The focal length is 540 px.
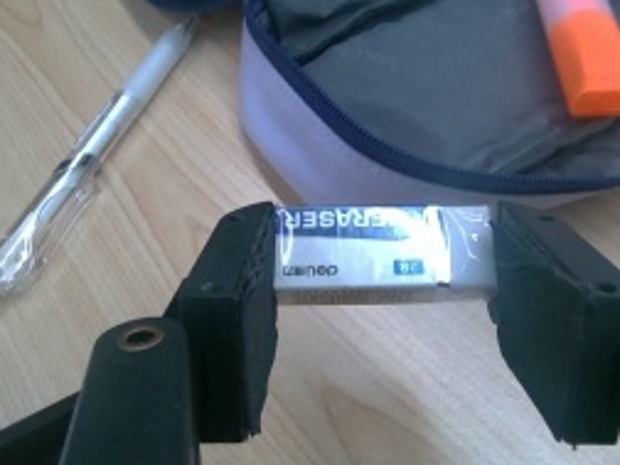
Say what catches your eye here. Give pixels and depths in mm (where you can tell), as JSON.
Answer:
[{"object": "clear pen", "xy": [82, 166]}, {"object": "white eraser", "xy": [382, 254], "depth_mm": 89}, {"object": "orange highlighter", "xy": [581, 23], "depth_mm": 188}]

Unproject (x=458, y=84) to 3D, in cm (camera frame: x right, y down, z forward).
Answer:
(5.8, -5.7, 20.2)

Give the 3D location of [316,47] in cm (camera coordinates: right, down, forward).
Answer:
(0.3, -7.4, 21.1)

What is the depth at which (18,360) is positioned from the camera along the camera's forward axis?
167 millimetres

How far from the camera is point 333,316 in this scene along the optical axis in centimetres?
16.5

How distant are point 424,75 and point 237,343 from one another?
0.539ft

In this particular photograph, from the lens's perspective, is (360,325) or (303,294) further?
(360,325)

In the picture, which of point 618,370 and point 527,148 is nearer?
point 618,370

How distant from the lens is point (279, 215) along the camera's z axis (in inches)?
3.68

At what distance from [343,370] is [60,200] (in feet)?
0.368

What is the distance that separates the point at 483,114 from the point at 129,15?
16.8 centimetres

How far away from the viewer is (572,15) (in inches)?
7.56

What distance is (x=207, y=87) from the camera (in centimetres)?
22.1

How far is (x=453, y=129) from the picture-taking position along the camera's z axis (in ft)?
0.621

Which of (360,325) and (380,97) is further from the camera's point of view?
(380,97)

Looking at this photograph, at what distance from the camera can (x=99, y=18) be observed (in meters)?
0.249

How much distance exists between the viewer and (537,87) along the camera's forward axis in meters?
0.197
